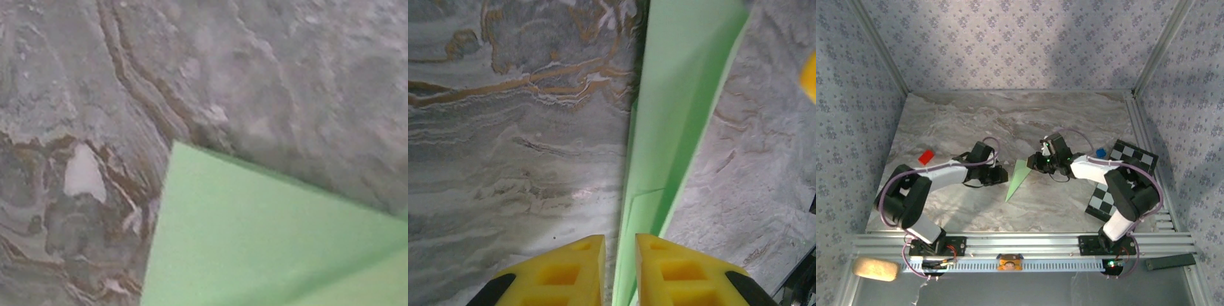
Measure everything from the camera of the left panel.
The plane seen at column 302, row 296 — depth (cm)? 12.6 centimetres.
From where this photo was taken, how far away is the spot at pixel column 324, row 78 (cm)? 13.1 centimetres or so.
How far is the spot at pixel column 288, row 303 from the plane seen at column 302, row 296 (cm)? Roughly 0.4 centimetres in a straight line.
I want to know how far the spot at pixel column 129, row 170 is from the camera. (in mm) Approximately 171 millimetres.
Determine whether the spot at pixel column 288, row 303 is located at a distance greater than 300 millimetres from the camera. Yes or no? no
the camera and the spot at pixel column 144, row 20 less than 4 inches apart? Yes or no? no
